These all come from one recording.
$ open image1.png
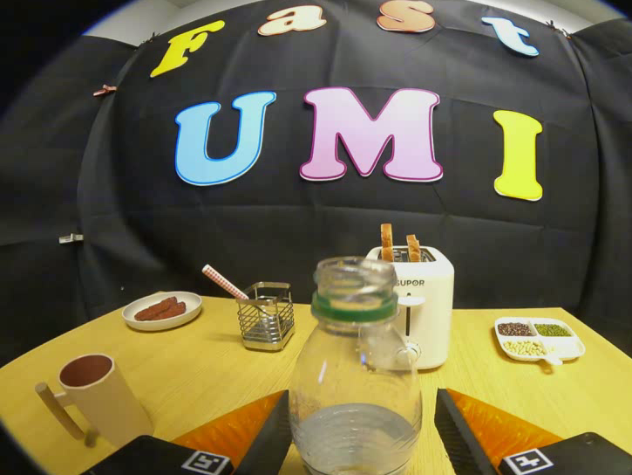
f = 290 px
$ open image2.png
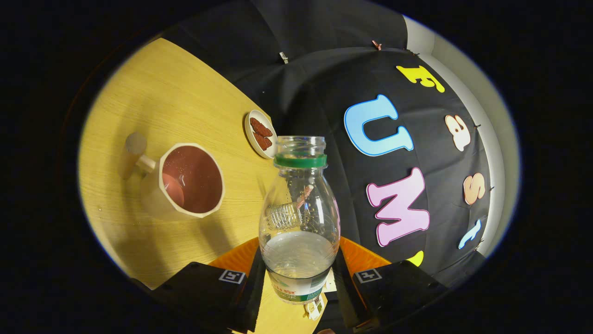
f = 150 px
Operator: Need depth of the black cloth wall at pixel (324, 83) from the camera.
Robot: 27.6 in.
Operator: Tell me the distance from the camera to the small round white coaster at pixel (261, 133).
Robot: 22.0 in.
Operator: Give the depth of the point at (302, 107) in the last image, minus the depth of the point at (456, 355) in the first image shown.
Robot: 14.7 in.
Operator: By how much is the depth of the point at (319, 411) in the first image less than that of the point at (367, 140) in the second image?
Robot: 20.0 in.
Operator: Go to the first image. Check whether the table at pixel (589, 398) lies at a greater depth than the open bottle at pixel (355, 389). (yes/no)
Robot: Yes.
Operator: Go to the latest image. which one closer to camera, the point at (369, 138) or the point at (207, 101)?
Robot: The point at (207, 101).
